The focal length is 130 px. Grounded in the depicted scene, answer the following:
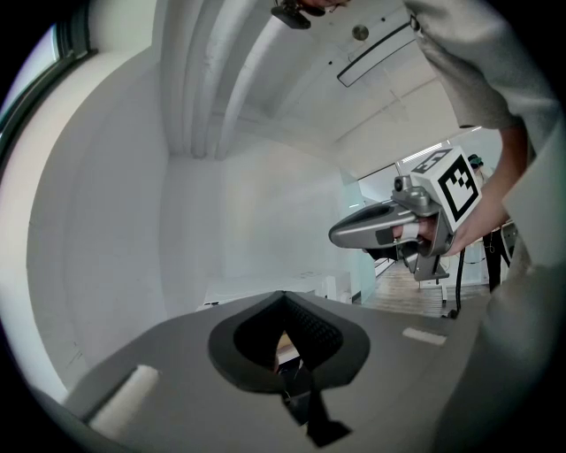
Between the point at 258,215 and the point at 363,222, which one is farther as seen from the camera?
the point at 258,215

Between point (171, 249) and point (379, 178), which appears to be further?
point (379, 178)

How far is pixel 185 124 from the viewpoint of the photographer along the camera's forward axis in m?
0.76

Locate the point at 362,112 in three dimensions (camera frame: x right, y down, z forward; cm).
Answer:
(164.8, -228.2, 198.2)

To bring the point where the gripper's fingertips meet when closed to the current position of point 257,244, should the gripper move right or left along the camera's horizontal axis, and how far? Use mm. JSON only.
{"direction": "left", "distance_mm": 230}

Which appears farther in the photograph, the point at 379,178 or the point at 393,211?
the point at 379,178

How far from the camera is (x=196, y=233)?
101.7 cm

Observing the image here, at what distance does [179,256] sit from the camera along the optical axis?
90.9 cm

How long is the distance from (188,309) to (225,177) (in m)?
1.24

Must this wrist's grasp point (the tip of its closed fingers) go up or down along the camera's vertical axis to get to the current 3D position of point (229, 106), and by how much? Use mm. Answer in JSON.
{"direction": "up", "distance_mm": 874}

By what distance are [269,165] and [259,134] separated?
0.67 metres

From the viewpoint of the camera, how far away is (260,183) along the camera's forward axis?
4.635 ft

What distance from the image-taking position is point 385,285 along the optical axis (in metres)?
2.21

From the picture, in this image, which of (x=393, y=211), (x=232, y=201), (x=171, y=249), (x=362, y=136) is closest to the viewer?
(x=393, y=211)

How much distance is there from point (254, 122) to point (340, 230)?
2308mm

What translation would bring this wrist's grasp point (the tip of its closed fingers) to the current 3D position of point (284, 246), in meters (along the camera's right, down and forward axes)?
(0.025, 0.173, 1.261)

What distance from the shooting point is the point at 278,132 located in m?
1.93

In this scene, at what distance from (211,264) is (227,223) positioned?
0.39 metres

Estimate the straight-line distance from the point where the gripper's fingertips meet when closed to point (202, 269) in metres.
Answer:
1.13

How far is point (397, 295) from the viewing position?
5.851 ft

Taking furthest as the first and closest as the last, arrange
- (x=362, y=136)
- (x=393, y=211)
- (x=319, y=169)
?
1. (x=362, y=136)
2. (x=319, y=169)
3. (x=393, y=211)

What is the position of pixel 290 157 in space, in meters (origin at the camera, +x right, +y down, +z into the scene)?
(0.131, -0.933, 1.741)

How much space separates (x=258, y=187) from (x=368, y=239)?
136.3 centimetres

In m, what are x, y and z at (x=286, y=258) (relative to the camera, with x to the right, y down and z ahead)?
(0.061, 0.354, 1.352)

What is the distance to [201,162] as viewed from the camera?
1.16m

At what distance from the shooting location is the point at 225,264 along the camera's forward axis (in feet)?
3.52

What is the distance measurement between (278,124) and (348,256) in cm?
246.2
